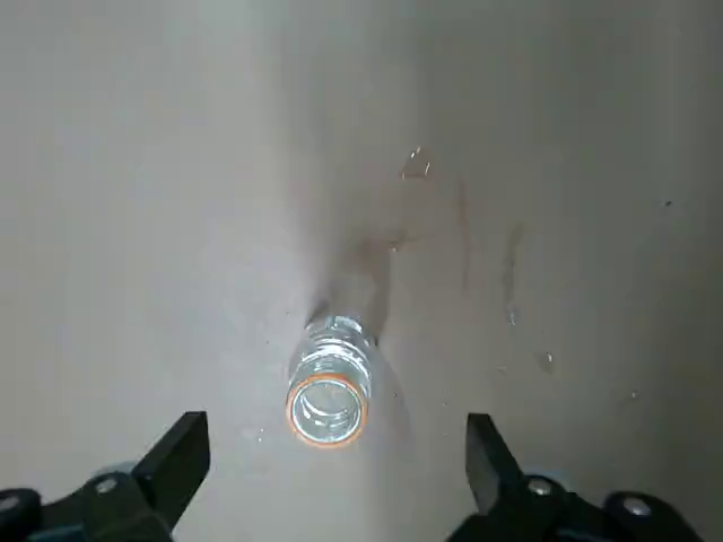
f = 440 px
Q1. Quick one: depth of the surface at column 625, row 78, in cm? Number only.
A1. 28.8

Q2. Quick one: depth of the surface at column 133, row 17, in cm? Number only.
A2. 28.4

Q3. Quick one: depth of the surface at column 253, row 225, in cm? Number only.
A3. 31.0

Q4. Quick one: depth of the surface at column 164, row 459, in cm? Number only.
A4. 11.0

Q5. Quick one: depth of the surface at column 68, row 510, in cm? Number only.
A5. 9.4

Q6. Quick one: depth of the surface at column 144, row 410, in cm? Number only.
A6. 33.8

